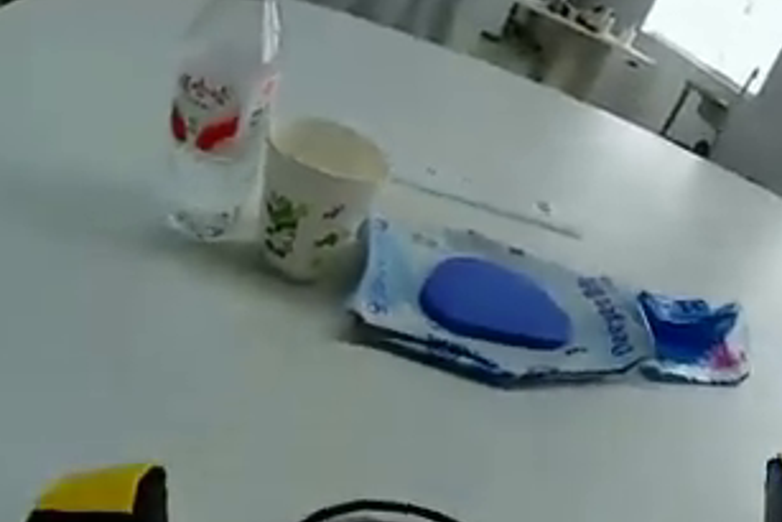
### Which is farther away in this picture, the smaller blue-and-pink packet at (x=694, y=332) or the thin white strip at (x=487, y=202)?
The thin white strip.

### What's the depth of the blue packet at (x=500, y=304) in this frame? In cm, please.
35.6 centimeters.

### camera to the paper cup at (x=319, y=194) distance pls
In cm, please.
27.6 centimeters.

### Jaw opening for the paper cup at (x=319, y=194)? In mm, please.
60 millimeters.

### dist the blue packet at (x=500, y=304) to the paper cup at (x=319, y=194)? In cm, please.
14.5 centimeters.

